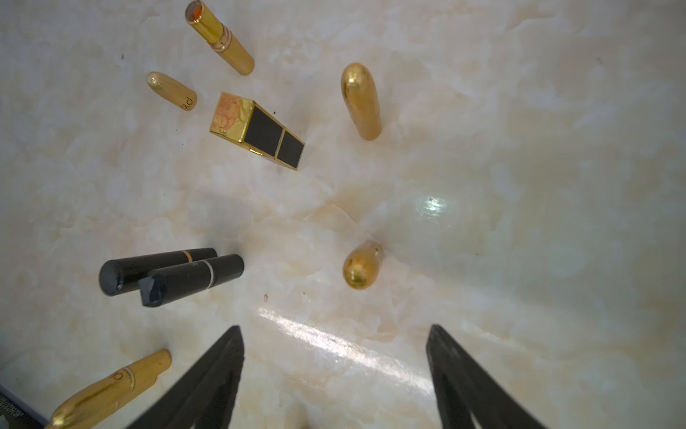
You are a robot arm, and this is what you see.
Question: Range to pixel (357, 312)? No need to be exact.
Answer: Around 7 inches.

Question: Quick one: how much further out is pixel (54, 379) than pixel (96, 398)? No need to be exact.
Answer: Just about 3 inches.

Question: More than 3 inches between the camera and pixel (515, 360)?
Answer: Yep.

Question: Checking: how far is pixel (598, 382) from pixel (357, 312)? No need to be exact.
Answer: Around 6 inches.

Question: Pixel (359, 199) — depth? No need to be exact.
Answer: Estimated at 7 inches.

Question: How far away from the viewer does pixel (598, 382) sit? No need to be exact.
Answer: 6 inches, roughly.

